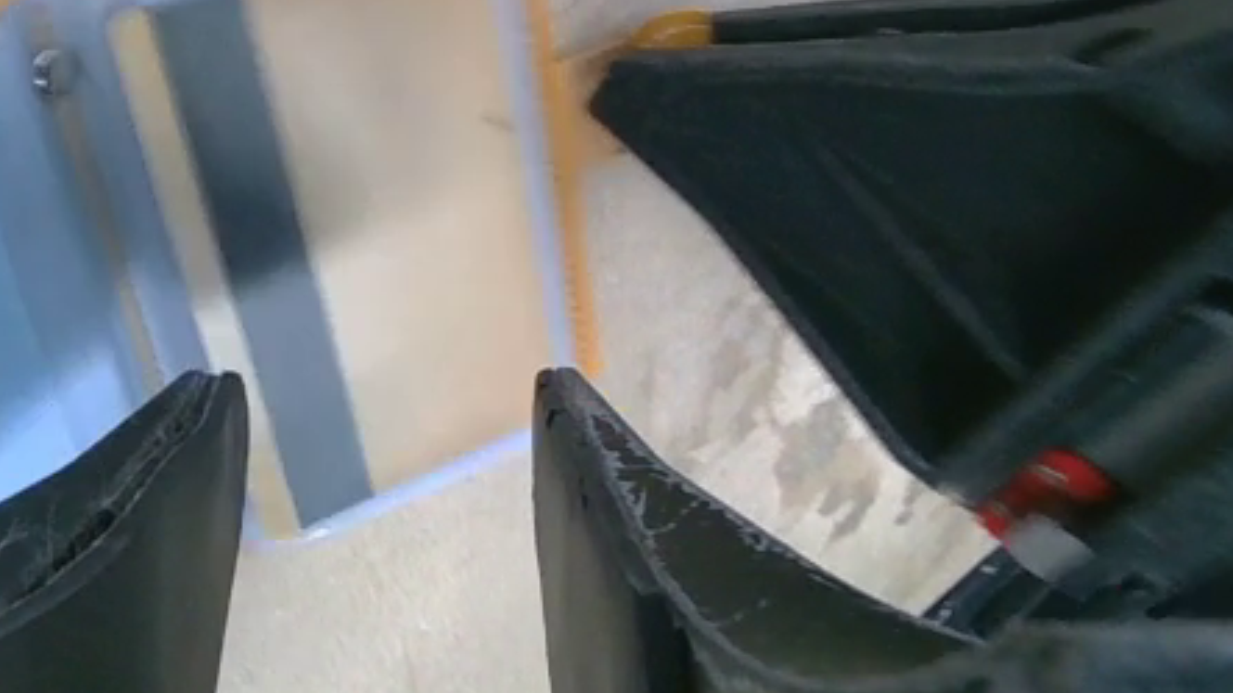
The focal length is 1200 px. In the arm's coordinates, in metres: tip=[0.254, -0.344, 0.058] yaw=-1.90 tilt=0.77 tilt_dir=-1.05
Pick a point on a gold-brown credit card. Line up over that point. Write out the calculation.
Gold-brown credit card: at (366, 187)
Spot straight below the gripper: (239, 288)
Offset right in the picture ≈ 0.022 m
Offset up in the picture ≈ 0.013 m
Picture right, in the arm's axes = (cos(yaw), sin(yaw)) = (cos(-1.90), sin(-1.90)) = (-0.323, -0.946)
Picture up, in the arm's axes = (-sin(yaw), cos(yaw)) = (0.946, -0.323)
Move = offset right × picture right + offset up × picture up = 0.022 × (-0.323, -0.946) + 0.013 × (0.946, -0.323) = (0.005, -0.025) m
Goal = tip + move = (0.254, -0.344) + (0.005, -0.025) = (0.259, -0.369) m
Distance to move = √(0.005² + (-0.025)²) = 0.025 m
Already lined up (within 0.02 m)? 0.025 ≥ 0.02, so no
